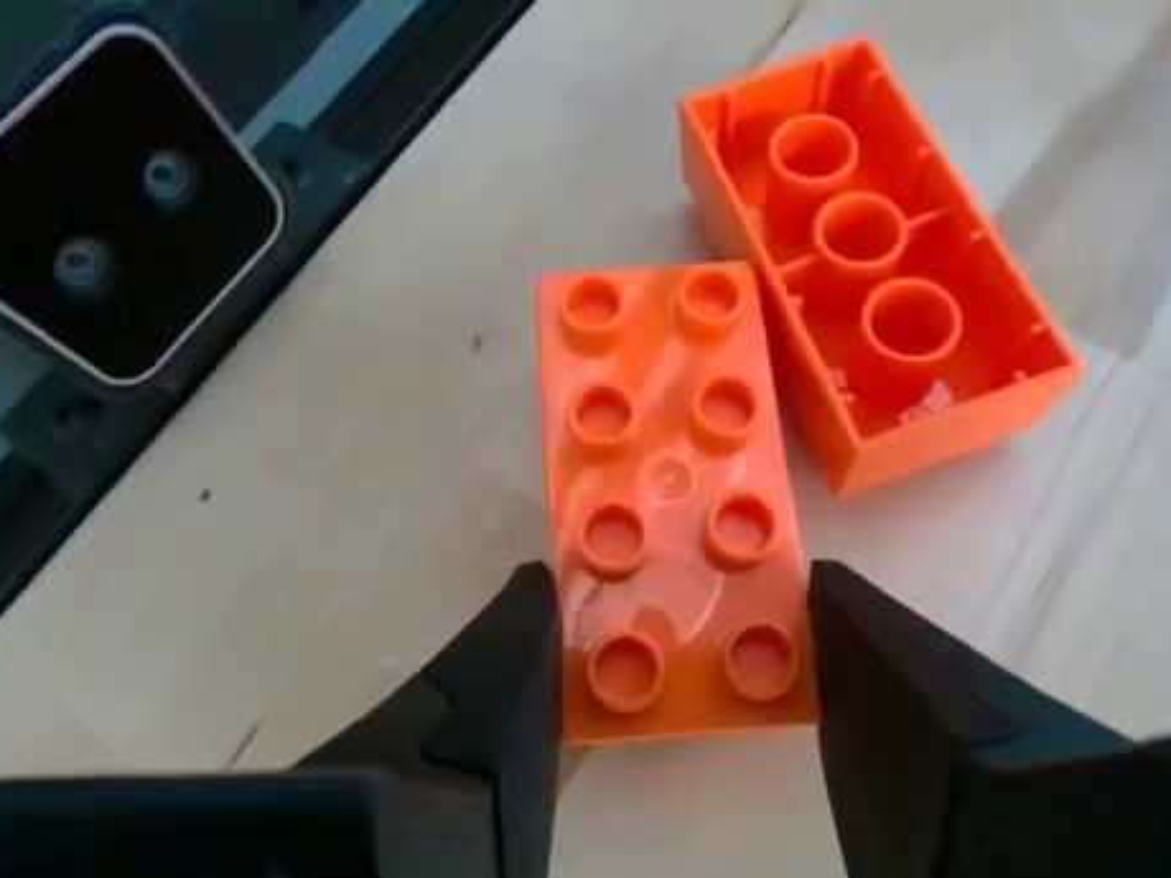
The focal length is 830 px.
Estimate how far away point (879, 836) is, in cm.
7.6
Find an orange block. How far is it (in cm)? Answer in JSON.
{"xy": [688, 662], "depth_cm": 9.7}
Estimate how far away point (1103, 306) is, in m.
0.13
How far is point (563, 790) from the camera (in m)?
0.12
